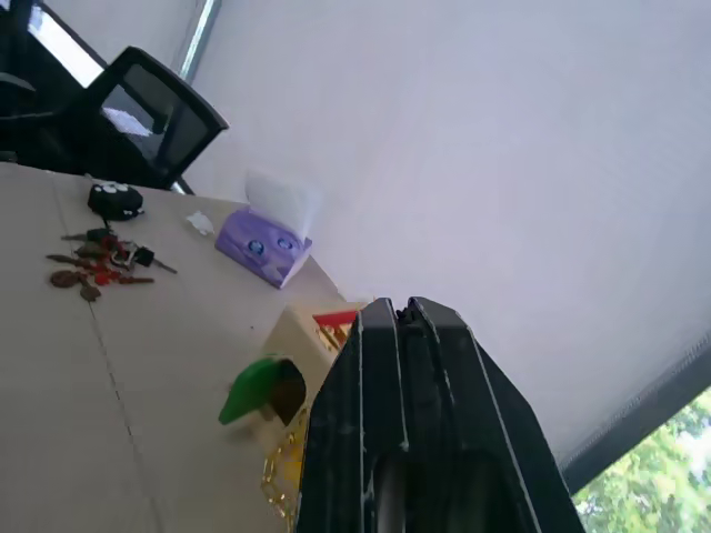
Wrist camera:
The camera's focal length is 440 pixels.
Prompt: Check whether the spot at pixel column 111, row 307 lies at a greater depth than the spot at pixel column 269, row 510. True or false?
Response: true

Prompt: From the camera's point of view, which is nearer: the spot at pixel column 269, row 464 or the spot at pixel column 472, row 381?
Response: Closer: the spot at pixel column 472, row 381

Prompt: Estimate the camera's range to the spot at pixel column 60, row 192.
Response: 55.0 centimetres, roughly.

Prompt: I need to know: is the spot at pixel column 268, row 360 over 20 centimetres from the camera? True or false?
Response: true

